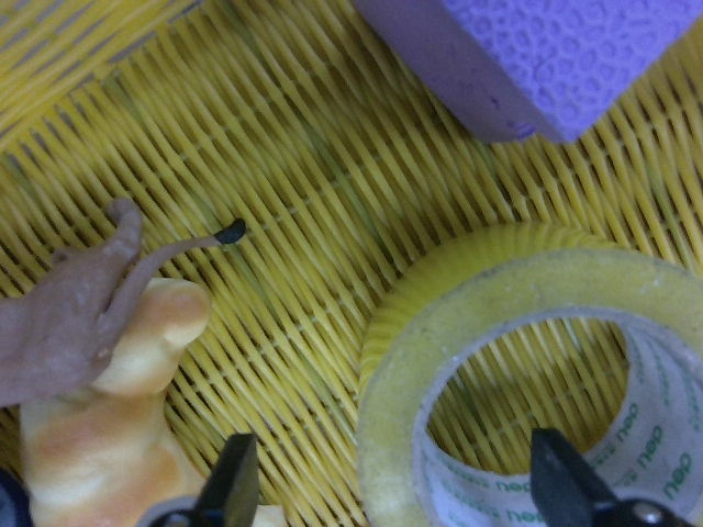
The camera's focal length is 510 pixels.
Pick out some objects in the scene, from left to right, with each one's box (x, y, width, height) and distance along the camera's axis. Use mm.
1. yellow wicker basket: [0, 0, 703, 526]; 162 mm
2. brown rubber animal toy: [0, 199, 246, 207]; 127 mm
3. bread shaped toy: [20, 279, 190, 248]; 149 mm
4. purple foam block: [355, 0, 348, 142]; 100 mm
5. clear tape roll: [357, 225, 346, 302]; 120 mm

